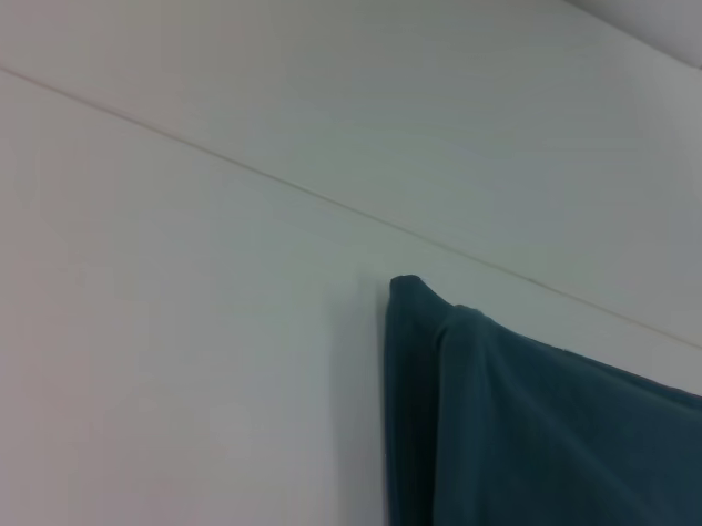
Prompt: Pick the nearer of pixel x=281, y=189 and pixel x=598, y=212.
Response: Pixel x=281, y=189

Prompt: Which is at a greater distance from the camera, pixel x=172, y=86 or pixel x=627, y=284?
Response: Pixel x=627, y=284

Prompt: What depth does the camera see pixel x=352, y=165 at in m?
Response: 0.348m

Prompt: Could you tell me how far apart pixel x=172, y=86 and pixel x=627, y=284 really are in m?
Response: 0.269m

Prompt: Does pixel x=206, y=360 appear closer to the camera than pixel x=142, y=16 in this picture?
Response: Yes

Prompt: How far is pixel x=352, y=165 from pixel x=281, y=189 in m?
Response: 0.056m

